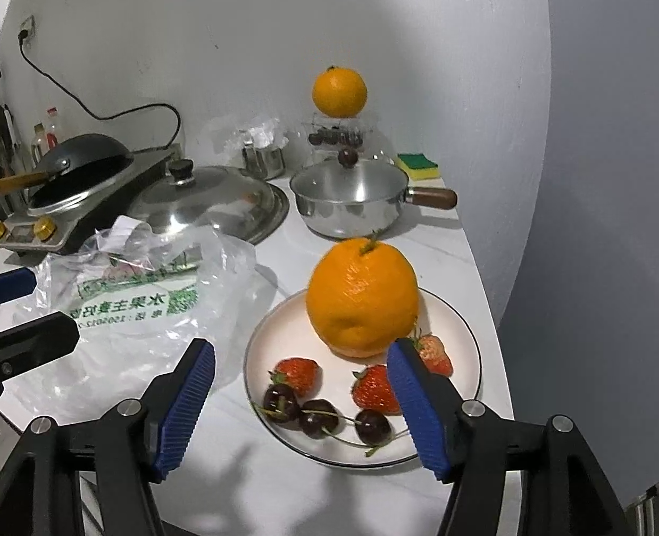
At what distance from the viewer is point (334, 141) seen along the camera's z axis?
55.6 cm

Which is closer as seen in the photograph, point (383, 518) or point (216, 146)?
point (383, 518)

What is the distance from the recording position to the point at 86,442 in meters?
0.058

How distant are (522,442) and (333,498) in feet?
0.537

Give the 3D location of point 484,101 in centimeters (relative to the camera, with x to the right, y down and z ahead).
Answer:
(33.2, -34.2, 56.8)

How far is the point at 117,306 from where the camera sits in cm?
34.6

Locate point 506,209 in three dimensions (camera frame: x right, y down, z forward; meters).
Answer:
(0.430, -0.134, 0.700)

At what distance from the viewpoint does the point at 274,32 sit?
1.796 ft

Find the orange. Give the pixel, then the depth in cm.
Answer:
[363, 297], 22.7 cm

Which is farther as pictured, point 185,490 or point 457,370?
point 457,370

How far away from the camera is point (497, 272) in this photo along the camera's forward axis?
0.805m

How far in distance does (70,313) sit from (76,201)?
0.787ft

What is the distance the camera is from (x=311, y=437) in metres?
0.205

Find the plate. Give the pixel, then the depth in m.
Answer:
(465, 334), 0.253 m

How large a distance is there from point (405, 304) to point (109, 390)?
0.916ft

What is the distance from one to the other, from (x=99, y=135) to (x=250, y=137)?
406 millimetres

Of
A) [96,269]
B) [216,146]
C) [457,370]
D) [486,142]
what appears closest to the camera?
[457,370]

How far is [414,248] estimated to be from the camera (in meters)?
0.417

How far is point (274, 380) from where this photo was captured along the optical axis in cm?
22.8
